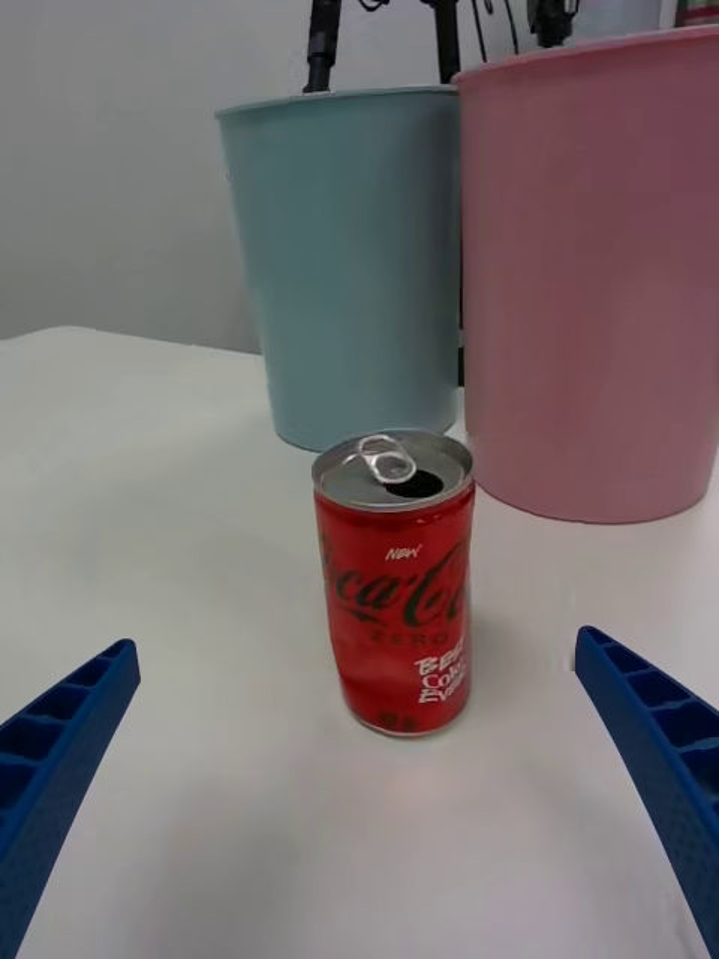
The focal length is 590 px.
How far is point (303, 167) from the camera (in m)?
0.333
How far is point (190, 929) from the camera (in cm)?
16.9
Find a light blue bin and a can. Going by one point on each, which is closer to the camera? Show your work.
Light blue bin: pixel (351, 237), depth ≈ 35.0 cm
Can: pixel (396, 531), depth ≈ 17.1 cm
Comparison: 17.1 < 35.0
Closer to the camera: can
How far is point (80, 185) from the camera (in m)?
1.348
